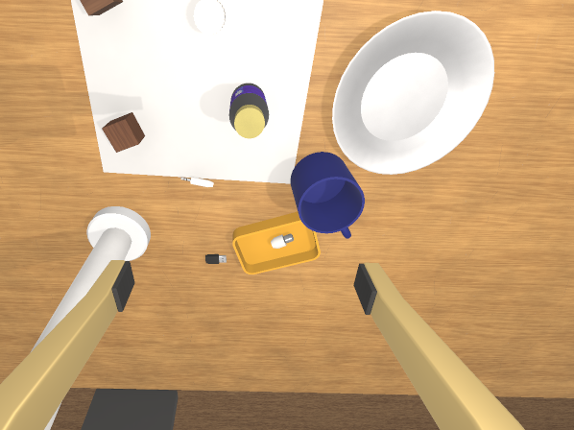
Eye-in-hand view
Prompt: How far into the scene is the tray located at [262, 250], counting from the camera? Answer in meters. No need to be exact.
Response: about 0.52 meters

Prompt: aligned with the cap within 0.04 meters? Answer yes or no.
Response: no

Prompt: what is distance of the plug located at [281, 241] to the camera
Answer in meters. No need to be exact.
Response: about 0.49 meters

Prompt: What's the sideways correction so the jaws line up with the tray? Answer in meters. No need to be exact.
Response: right by 0.03 meters

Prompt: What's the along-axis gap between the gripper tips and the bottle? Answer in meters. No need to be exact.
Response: about 0.22 meters

